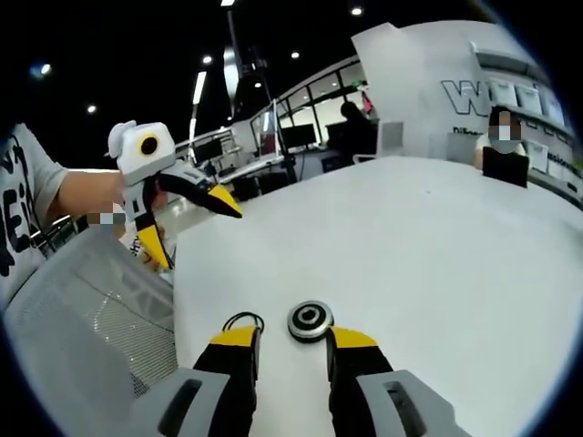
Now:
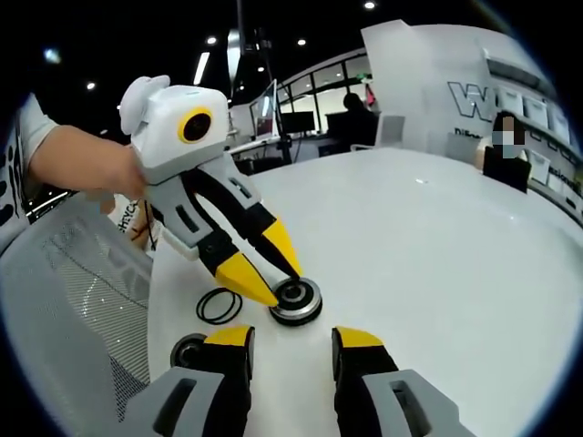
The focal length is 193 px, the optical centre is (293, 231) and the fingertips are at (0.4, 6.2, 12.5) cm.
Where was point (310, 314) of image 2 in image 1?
[323, 333]
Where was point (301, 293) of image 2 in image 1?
[316, 315]
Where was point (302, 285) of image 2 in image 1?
[316, 308]
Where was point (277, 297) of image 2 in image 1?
[294, 319]
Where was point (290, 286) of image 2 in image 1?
[305, 309]
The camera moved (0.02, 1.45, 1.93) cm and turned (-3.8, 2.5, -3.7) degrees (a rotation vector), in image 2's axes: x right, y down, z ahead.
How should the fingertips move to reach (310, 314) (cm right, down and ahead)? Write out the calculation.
Same point in image 1: (323, 333)
Lens distortion: too large to triangulate
Depth by eye ≈ 13.1 cm
Right of the camera ≈ 1.2 cm
Down from the camera ≈ 6.1 cm
From the fingertips = (right, down, depth) − fingertips = (1.2, 6.1, 13.1) − (0.4, 6.2, 12.5) = (0.8, -0.1, 0.6) cm
Is that point where the fingertips would close? maybe
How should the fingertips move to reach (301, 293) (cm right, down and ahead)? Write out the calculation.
Same point in image 1: (316, 315)
Lens distortion: small
Corrected for the turn = (316, 315) rotated by (3.8, -2.5, 3.7) degrees = (302, 301)
Disparity in y = 301 − 293 = 8 px, too small to triangulate
Depth by eye ≈ 14.2 cm
Right of the camera ≈ 0.6 cm
Down from the camera ≈ 4.8 cm
From the fingertips = (right, down, depth) − fingertips = (0.6, 4.8, 14.2) − (0.4, 6.2, 12.5) = (0.2, -1.4, 1.7) cm
Is that point where the fingertips would close? no
